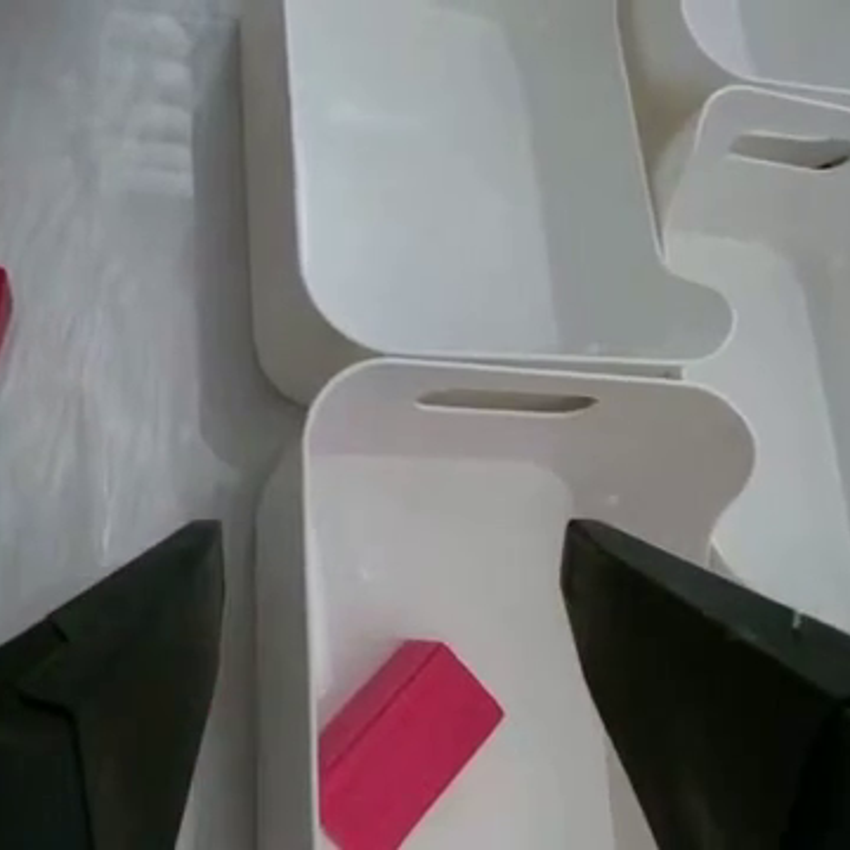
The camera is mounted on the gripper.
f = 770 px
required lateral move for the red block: right
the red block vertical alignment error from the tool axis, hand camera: down 4 inches
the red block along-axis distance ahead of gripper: 3 inches
